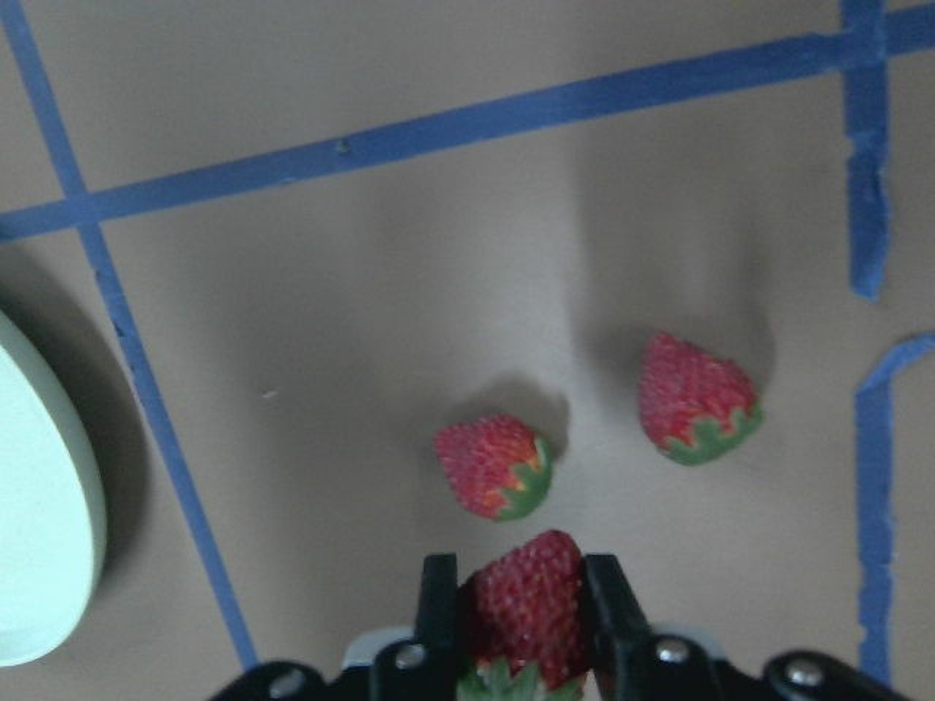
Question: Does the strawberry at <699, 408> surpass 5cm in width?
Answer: No.

